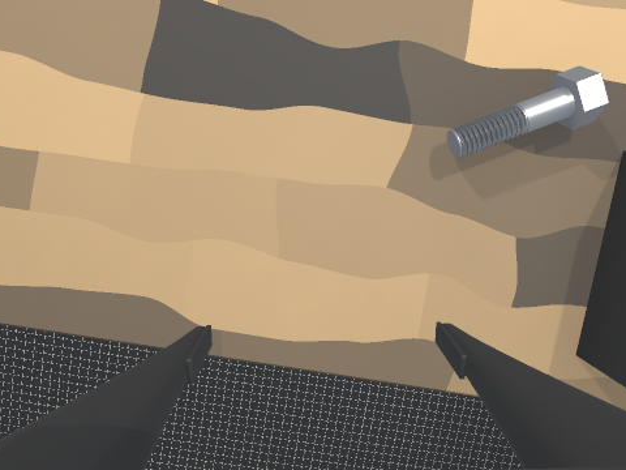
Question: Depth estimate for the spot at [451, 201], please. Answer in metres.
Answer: 0.221 metres

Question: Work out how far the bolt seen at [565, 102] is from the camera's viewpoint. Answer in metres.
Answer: 0.195 metres

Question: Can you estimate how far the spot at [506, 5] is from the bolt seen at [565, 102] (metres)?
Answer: 0.060 metres

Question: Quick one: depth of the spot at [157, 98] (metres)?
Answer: 0.212 metres

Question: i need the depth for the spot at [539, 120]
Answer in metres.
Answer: 0.197 metres

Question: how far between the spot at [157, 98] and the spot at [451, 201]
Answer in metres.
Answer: 0.166 metres

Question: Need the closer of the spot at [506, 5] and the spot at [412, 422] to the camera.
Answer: the spot at [506, 5]

